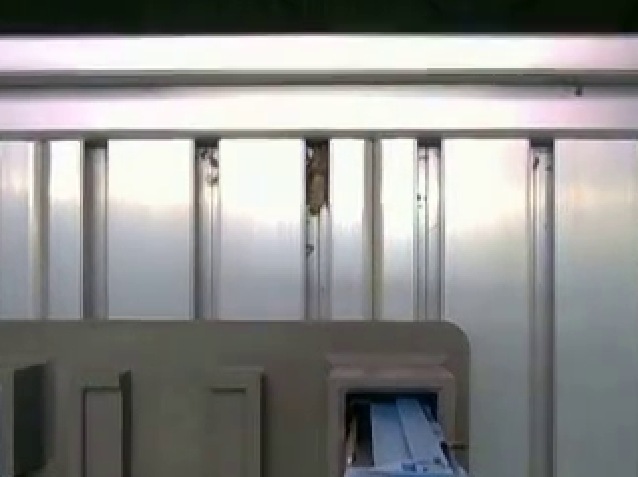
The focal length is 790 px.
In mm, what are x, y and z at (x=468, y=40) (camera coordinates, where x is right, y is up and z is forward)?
(53, 70, 282)

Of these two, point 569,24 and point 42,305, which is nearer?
point 42,305

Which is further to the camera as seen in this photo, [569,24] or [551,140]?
[569,24]

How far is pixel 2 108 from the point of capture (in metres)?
0.292

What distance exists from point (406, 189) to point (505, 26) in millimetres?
897

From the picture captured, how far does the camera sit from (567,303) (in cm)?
27.6

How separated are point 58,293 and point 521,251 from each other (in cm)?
16.6

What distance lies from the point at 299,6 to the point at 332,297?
0.910 m

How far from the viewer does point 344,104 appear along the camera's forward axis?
11.20 inches

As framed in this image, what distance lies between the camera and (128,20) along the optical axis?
114.2 centimetres

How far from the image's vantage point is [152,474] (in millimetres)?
271

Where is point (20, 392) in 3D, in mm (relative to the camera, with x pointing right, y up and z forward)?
(-97, -50, 260)

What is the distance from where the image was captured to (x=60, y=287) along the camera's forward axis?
0.286 metres

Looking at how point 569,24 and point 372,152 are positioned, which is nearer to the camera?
point 372,152

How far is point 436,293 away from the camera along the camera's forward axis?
28.1 cm

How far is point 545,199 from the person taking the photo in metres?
0.281

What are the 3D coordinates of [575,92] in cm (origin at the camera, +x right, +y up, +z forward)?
(9.1, 5.2, 28.0)

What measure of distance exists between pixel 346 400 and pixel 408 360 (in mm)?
34

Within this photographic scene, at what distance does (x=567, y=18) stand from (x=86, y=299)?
974 millimetres

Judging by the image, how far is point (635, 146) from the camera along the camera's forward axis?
0.908ft

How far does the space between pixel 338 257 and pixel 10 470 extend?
0.128 metres
